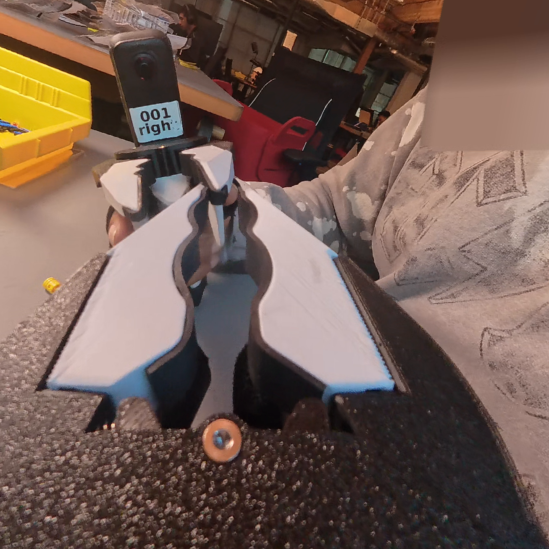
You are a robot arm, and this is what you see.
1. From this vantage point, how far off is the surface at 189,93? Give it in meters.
0.58
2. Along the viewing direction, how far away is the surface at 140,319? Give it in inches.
3
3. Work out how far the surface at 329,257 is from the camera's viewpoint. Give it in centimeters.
10
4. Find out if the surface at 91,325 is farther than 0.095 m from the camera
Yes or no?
No.
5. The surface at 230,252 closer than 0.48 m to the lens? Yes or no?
Yes.
